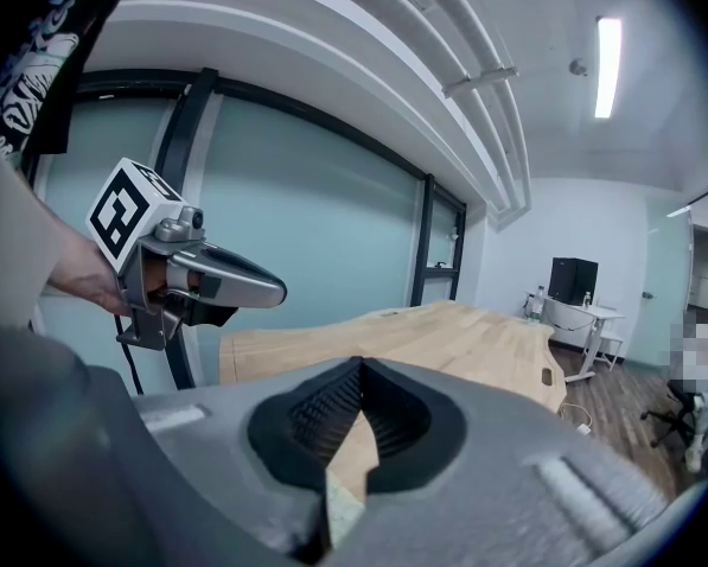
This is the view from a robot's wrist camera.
Give the depth of the spot at 288,177 relative to the camera.
Answer: 32.6 in
Of the spot at 509,383 and the spot at 460,263, which lies nearer to the camera?
Answer: the spot at 509,383
depth from camera for the spot at 464,229
Answer: 83.8 in
What depth would a depth sensor at the camera report for the spot at 238,129?
Answer: 23.9 in
